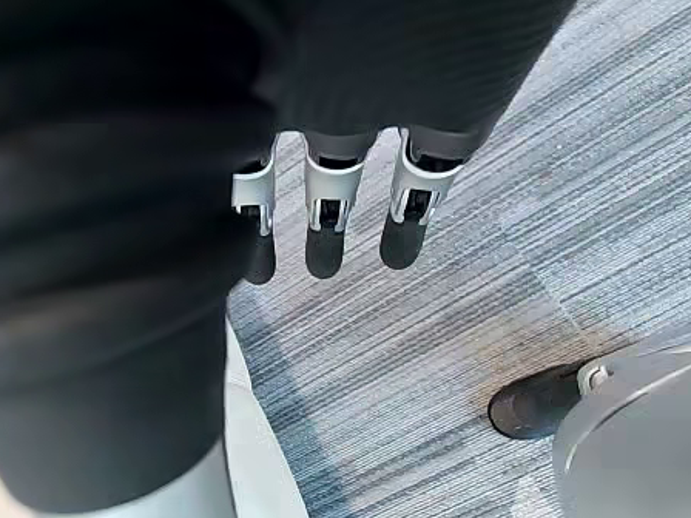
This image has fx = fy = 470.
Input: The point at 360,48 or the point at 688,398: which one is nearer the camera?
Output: The point at 360,48
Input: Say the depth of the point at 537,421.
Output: About 49.4 cm
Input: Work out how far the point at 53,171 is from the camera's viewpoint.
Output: About 4.6 cm
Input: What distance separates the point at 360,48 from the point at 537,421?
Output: About 50.4 cm
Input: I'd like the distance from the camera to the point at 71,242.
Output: About 4.9 cm
